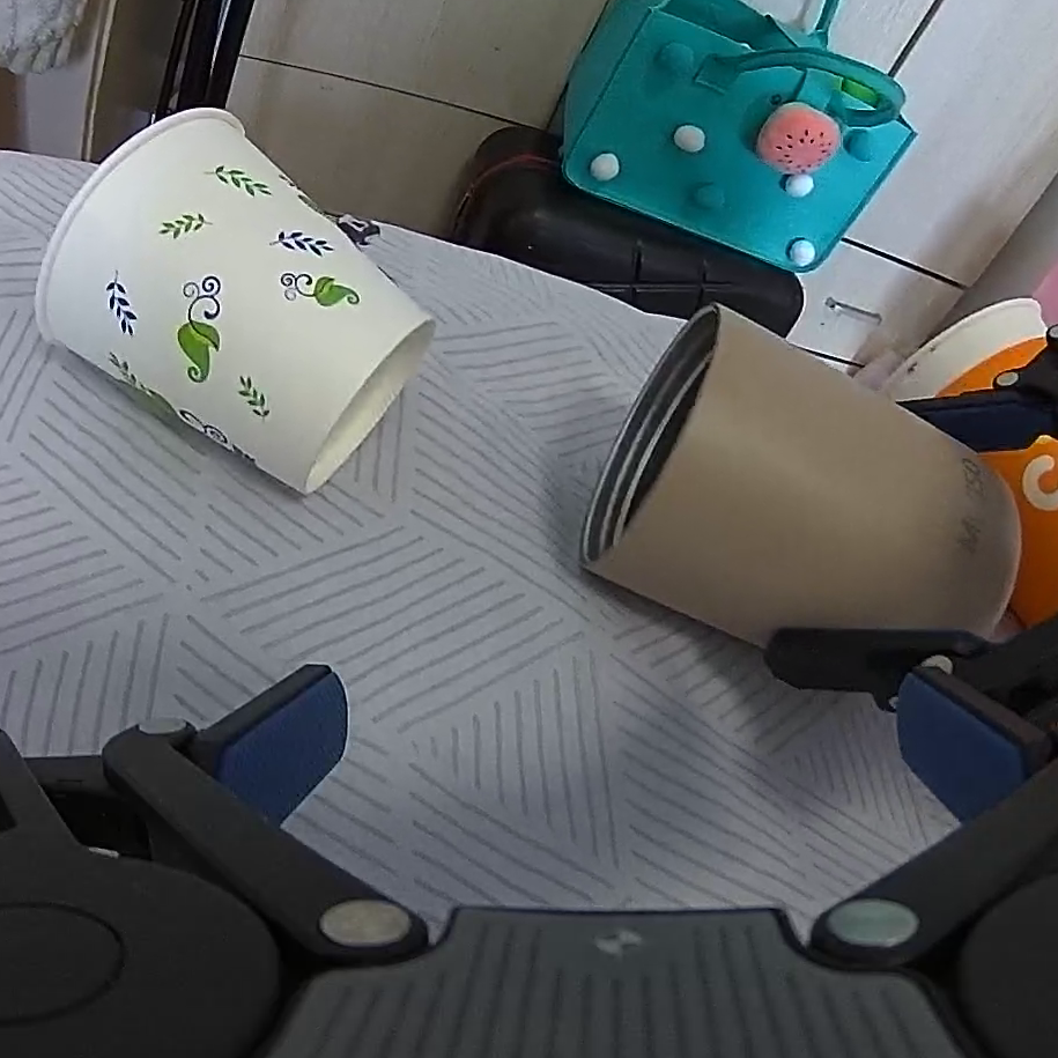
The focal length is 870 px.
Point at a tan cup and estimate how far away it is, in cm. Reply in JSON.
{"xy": [766, 496], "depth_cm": 19.1}
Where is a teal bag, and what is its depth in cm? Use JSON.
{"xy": [720, 120], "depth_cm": 70.4}
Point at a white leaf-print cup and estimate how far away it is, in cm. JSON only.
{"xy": [194, 272], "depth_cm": 16.3}
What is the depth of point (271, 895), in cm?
6.2
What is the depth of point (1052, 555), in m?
0.287
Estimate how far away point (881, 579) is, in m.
0.199
